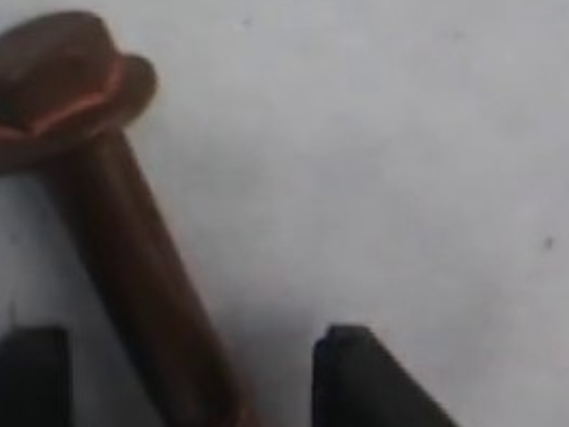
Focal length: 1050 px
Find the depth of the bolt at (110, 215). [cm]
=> It's roughly 10.1 cm from the lens.
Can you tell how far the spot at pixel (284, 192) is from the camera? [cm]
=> It's roughly 11.7 cm from the lens.
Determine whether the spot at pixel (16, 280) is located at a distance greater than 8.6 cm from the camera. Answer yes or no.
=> yes
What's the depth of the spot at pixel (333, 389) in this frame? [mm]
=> 104 mm, roughly.
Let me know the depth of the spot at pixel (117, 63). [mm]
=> 98 mm, roughly.
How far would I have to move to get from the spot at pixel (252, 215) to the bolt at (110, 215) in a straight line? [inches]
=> Around 0.8 in, point to point.
